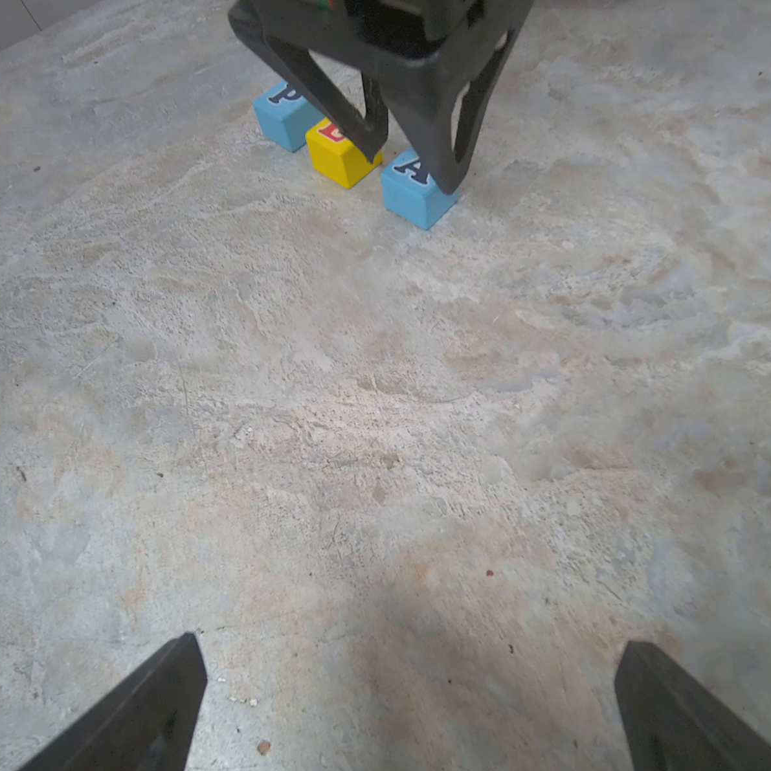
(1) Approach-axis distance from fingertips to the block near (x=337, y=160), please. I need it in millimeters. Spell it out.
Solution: Two hundred three millimetres.
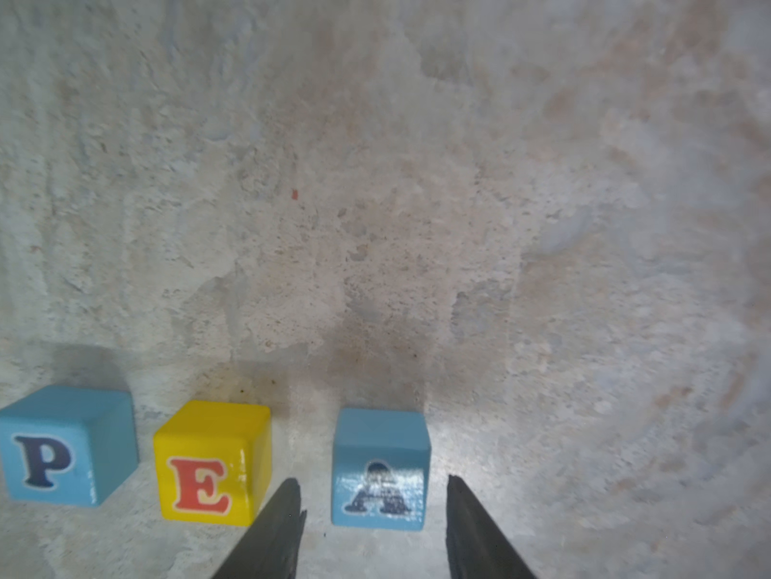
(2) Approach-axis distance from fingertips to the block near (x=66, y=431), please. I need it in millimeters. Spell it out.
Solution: Six millimetres.
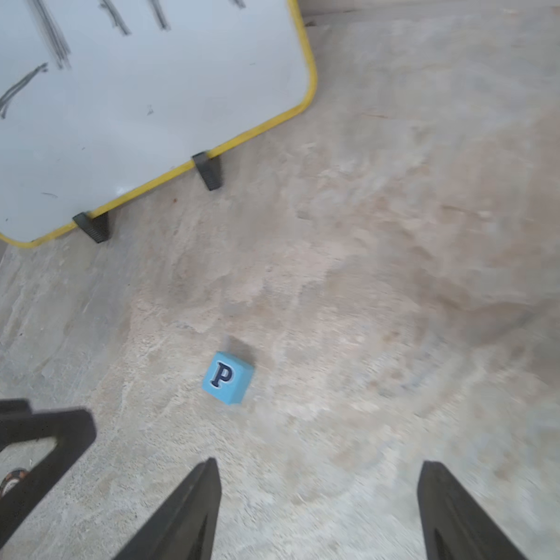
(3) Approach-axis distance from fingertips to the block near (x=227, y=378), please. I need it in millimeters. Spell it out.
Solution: One hundred twenty-eight millimetres.
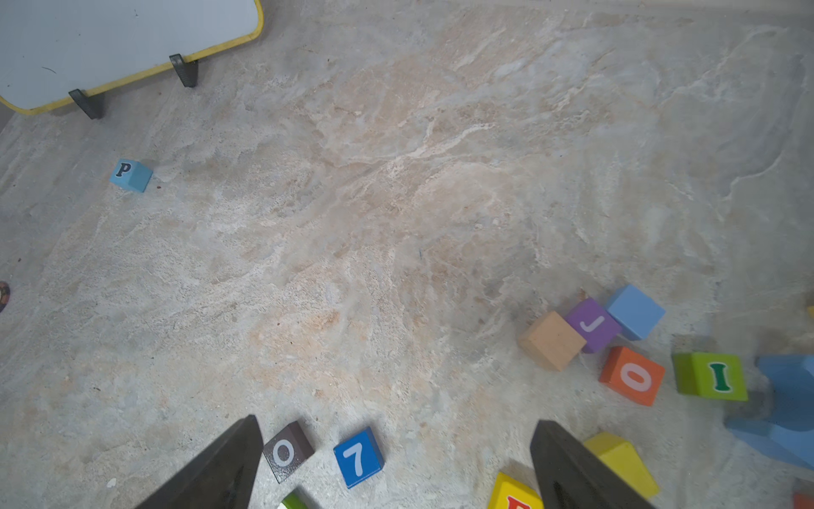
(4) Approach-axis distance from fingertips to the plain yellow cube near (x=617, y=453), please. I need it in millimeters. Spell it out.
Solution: Fifty-seven millimetres.
